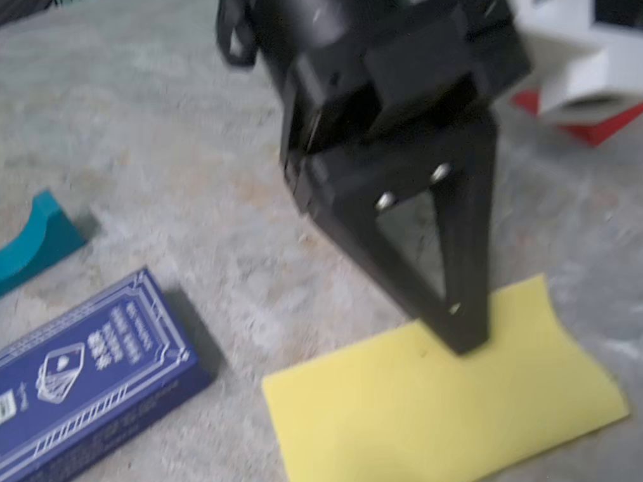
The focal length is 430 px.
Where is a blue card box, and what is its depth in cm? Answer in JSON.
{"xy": [73, 396], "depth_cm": 16.3}
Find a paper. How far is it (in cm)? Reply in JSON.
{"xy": [441, 409], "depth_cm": 15.7}
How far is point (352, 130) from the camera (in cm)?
13.8
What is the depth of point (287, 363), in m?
0.180
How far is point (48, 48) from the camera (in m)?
0.410
